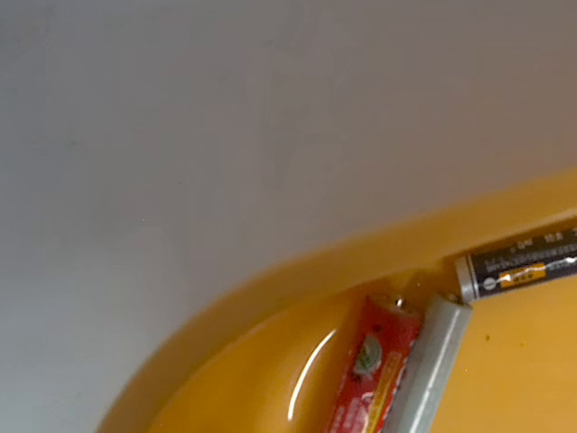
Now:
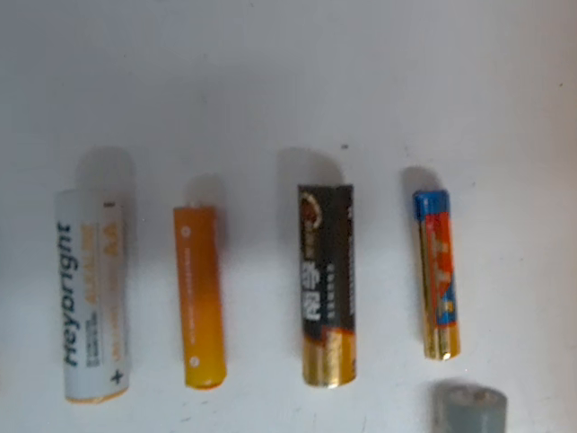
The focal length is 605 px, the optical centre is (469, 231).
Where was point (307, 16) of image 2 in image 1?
out of view
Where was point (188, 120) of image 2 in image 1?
out of view
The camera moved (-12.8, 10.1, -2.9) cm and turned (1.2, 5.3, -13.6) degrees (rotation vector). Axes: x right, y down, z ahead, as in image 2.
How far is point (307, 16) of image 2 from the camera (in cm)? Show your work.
In image 1: out of view, so can't triangulate
Estimated depth ≈ 15.7 cm
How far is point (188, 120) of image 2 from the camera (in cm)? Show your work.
In image 1: out of view, so can't triangulate
Estimated depth ≈ 15.6 cm
